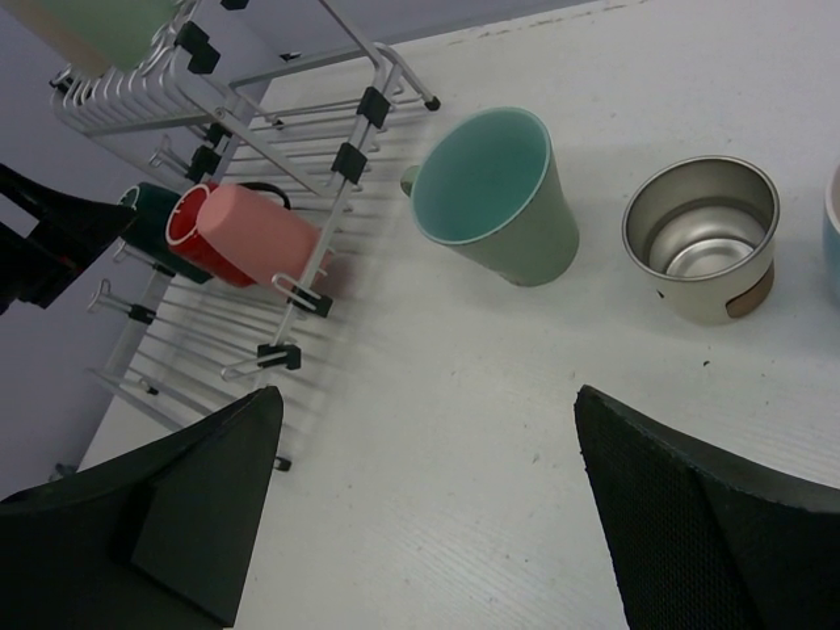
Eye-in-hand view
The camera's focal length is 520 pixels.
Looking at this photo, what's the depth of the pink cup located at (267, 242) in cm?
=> The depth at the pink cup located at (267, 242) is 45.6 centimeters.
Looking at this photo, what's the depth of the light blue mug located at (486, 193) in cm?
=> The depth at the light blue mug located at (486, 193) is 41.2 centimeters.
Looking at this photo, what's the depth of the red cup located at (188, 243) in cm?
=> The depth at the red cup located at (188, 243) is 49.5 centimeters.
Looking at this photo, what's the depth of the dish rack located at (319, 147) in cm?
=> The depth at the dish rack located at (319, 147) is 67.5 centimeters.
